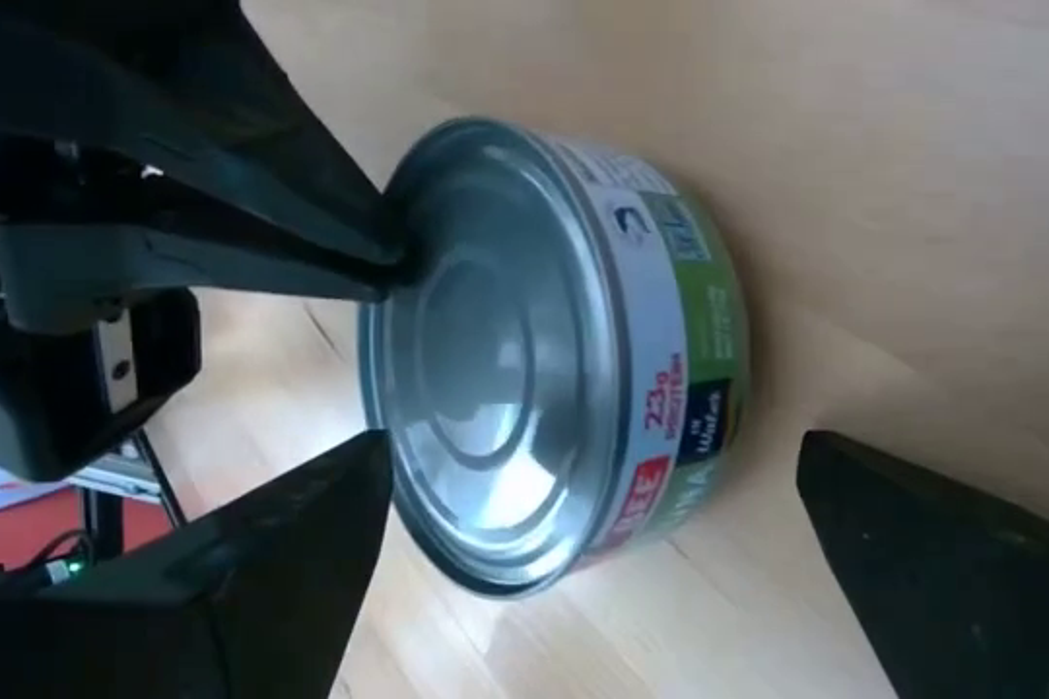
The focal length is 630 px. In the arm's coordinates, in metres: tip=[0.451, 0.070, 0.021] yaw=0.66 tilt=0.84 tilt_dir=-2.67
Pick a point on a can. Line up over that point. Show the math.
Can: at (554, 356)
Spot straight below the gripper: (608, 456)
Error right in the image ≈ 0.004 m
Error up in the image ≈ 0.021 m
Image right, in the arm's axes = (cos(yaw), sin(yaw)) = (cos(0.66), sin(0.66)) = (0.790, 0.613)
Image up, in the arm's axes = (-sin(yaw), cos(yaw)) = (-0.613, 0.790)
Move = error right · image right + error up · image up = 0.004 · (0.790, 0.613) + 0.021 · (-0.613, 0.790) = (-0.010, 0.019) m
Goal = tip + move = (0.451, 0.070) + (-0.010, 0.019) = (0.441, 0.089) m
Distance to move = √((-0.010)² + 0.019²) = 0.021 m
Lined up before moving (within 0.02 m)? 0.021 ≥ 0.02, so no
